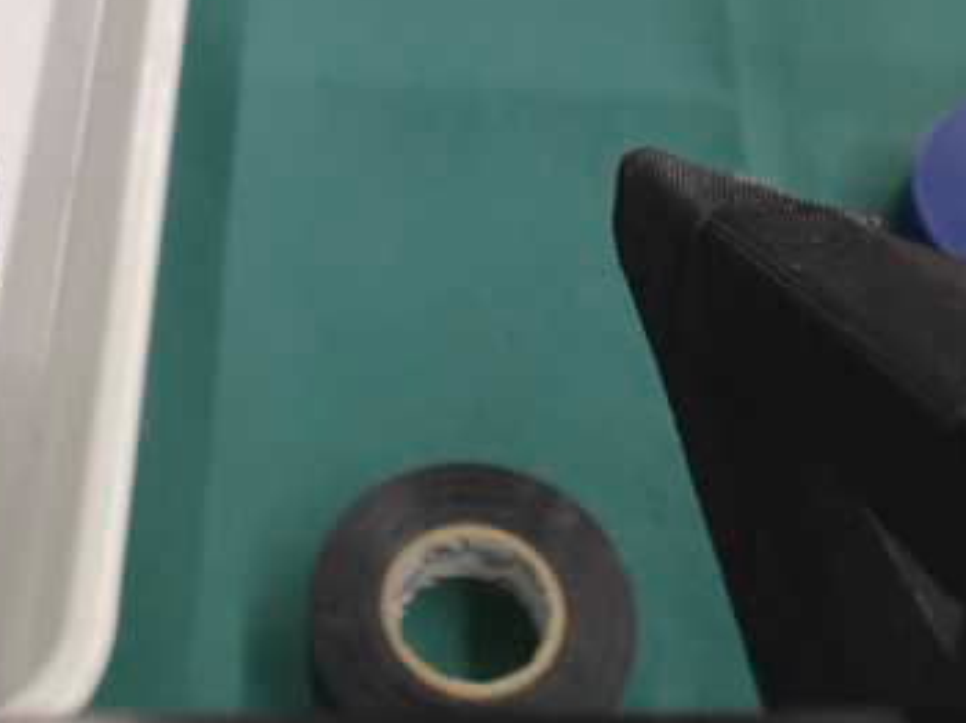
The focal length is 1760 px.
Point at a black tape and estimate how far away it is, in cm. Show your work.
Pixel: (465, 520)
Opposite edges: (313, 587), (630, 587)
Span in the image = 630 - 313 = 317 px
True span ≈ 6.6 cm
Distance from the camera = focal length × true span / span in the image = 1760 × 6.6 / 317 = 36.6 cm
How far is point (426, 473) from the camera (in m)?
0.380
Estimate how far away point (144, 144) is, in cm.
41.0
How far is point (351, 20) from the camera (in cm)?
49.2
